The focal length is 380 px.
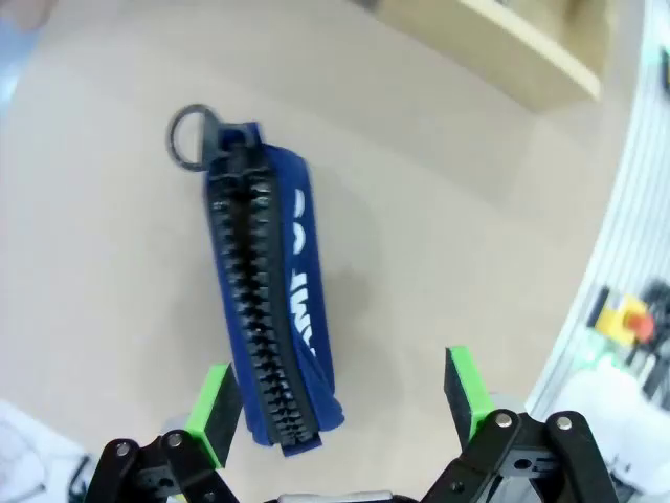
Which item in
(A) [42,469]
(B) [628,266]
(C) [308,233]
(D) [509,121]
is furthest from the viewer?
(B) [628,266]

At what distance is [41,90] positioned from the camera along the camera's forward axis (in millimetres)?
242

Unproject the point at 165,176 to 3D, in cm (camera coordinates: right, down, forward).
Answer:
(-13.4, -6.3, 27.3)

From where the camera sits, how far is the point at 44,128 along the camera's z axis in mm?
248

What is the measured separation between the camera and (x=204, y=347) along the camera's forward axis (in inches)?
11.71

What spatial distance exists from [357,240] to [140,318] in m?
0.192

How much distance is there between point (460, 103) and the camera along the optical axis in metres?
0.298

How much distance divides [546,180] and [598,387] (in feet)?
1.203

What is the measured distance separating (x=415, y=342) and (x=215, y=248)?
0.649 ft

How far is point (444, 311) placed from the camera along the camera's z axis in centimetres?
32.3

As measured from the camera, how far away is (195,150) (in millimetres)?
274

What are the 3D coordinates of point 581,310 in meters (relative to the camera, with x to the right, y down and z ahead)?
(0.384, 0.083, 0.506)

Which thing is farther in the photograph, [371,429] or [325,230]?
[371,429]

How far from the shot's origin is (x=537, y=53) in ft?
0.720

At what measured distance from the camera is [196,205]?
28.0 centimetres

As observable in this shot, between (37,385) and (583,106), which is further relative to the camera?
(583,106)

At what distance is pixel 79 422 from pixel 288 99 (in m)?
0.360

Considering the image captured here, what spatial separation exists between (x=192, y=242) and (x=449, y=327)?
0.758ft

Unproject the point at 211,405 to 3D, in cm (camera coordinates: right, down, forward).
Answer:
(-4.1, 4.9, 11.4)

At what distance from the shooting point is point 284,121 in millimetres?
280

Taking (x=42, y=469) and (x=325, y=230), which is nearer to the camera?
(x=325, y=230)

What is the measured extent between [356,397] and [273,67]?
0.943ft

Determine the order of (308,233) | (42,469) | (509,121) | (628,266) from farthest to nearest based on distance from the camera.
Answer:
(628,266) → (42,469) → (509,121) → (308,233)
